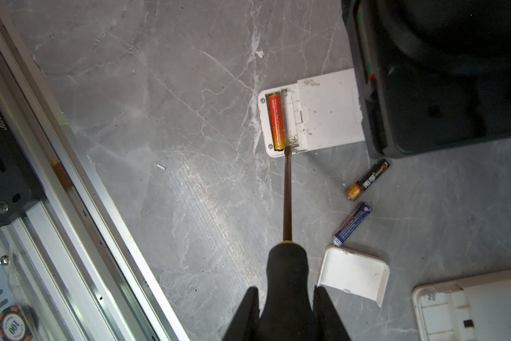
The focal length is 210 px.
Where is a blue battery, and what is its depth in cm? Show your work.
Pixel: (352, 225)
Opposite edges: (334, 244), (368, 205)
Size in the image = √((368 - 334)² + (244 - 205)²) = 52 px
True size ≈ 4.3 cm
Depth = focal length × true size / size in the image = 210 × 4.3 / 52 = 17.4 cm
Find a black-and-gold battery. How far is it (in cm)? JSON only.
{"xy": [368, 179], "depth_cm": 18.0}
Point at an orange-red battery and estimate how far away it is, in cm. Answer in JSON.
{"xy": [277, 122], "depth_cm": 18.3}
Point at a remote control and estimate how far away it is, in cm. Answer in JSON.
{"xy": [330, 109], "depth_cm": 18.7}
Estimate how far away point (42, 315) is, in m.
0.22
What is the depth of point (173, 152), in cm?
20.4
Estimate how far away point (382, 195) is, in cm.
18.8
